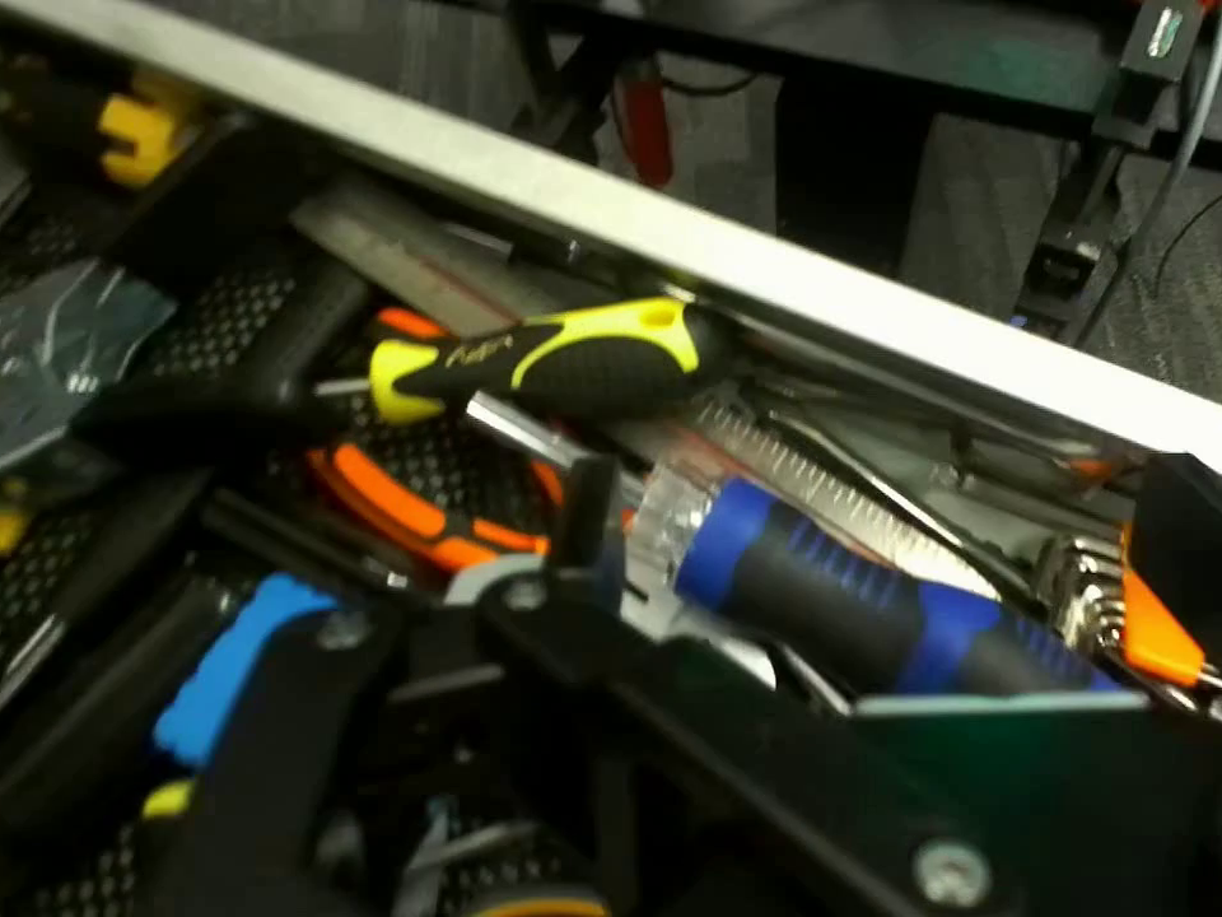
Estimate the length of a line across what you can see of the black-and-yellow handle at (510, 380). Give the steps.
Physical size ≈ 11.2 cm
Edge pixels: (380, 403), (727, 342)
Size in pixels = √((727 - 380)² + (403 - 342)²) = 352 px
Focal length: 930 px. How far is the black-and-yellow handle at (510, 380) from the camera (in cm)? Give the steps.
Depth = focal length × physical size / size in pixels = 930 × 11.2 / 352 = 29.6 cm
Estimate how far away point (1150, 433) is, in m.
0.26
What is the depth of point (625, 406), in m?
0.30
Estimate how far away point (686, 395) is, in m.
0.30
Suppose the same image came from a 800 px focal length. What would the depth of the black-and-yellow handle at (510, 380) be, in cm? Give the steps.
Depth = focal length × physical size / size in pixels = 800 × 11.2 / 352 = 25.5 cm
